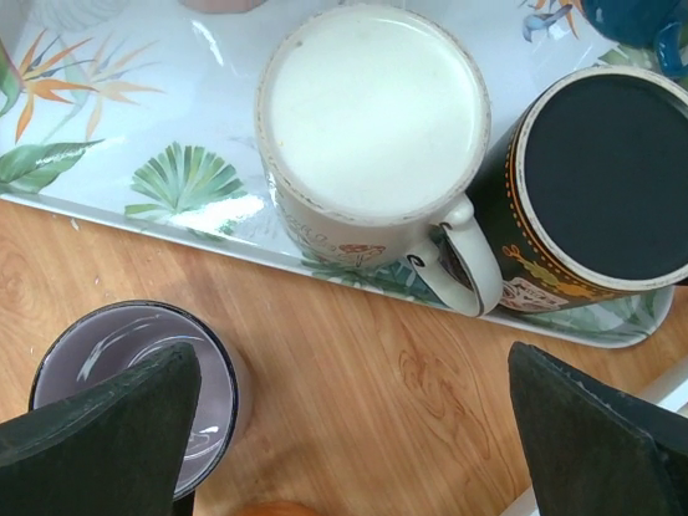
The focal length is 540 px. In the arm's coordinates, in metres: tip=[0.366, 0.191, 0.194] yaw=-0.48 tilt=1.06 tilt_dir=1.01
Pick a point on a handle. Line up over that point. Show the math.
Handle: at (672, 61)
Spot straight below the gripper: (312, 378)
Error right in the picture ~ 0.235 m
Error up in the picture ~ 0.205 m
Picture right, in the arm's axes = (cos(yaw), sin(yaw)) = (cos(-0.48), sin(-0.48)) = (0.887, -0.462)
Picture up, in the arm's axes = (-sin(yaw), cos(yaw)) = (0.462, 0.887)
Move = error right * picture right + error up * picture up = 0.235 * (0.887, -0.462) + 0.205 * (0.462, 0.887) = (0.303, 0.073) m
New position = tip + move = (0.366, 0.191) + (0.303, 0.073) = (0.669, 0.264) m
Distance to move = sqrt(0.303**2 + 0.073**2) = 0.312 m
Lined up before moving (within 0.02 m)? 0.312 >= 0.02, so no
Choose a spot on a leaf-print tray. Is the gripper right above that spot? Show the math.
Leaf-print tray: at (101, 118)
Spot straight below the gripper: (312, 378)
Error right in the picture ~ -0.132 m
Error up in the picture ~ 0.161 m
Picture right, in the arm's axes = (cos(yaw), sin(yaw)) = (cos(-0.48), sin(-0.48)) = (0.887, -0.462)
Picture up, in the arm's axes = (-sin(yaw), cos(yaw)) = (0.462, 0.887)
Move = error right * picture right + error up * picture up = -0.132 * (0.887, -0.462) + 0.161 * (0.462, 0.887) = (-0.043, 0.204) m
New position = tip + move = (0.366, 0.191) + (-0.043, 0.204) = (0.323, 0.395) m
Distance to move = sqrt((-0.043)**2 + 0.204**2) = 0.208 m
Lined up (within 0.02 m)? 0.208 >= 0.02, so no
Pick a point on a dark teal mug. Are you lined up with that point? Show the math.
Dark teal mug: at (643, 24)
Spot straight below the gripper: (312, 378)
Error right in the picture ~ 0.213 m
Error up in the picture ~ 0.227 m
Picture right, in the arm's axes = (cos(yaw), sin(yaw)) = (cos(-0.48), sin(-0.48)) = (0.887, -0.462)
Picture up, in the arm's axes = (-sin(yaw), cos(yaw)) = (0.462, 0.887)
Move = error right * picture right + error up * picture up = 0.213 * (0.887, -0.462) + 0.227 * (0.462, 0.887) = (0.294, 0.103) m
New position = tip + move = (0.366, 0.191) + (0.294, 0.103) = (0.660, 0.294) m
Distance to move = sqrt(0.294**2 + 0.103**2) = 0.312 m
Lined up (within 0.02 m)? 0.312 >= 0.02, so no
